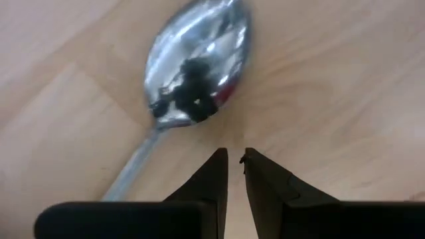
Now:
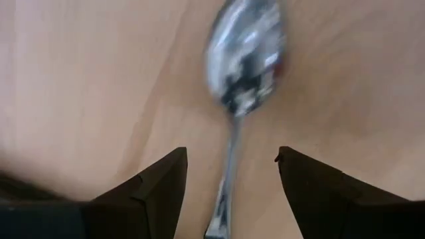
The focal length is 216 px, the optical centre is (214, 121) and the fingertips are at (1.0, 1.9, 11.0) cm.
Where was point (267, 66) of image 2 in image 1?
[217, 85]
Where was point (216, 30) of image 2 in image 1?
[178, 19]
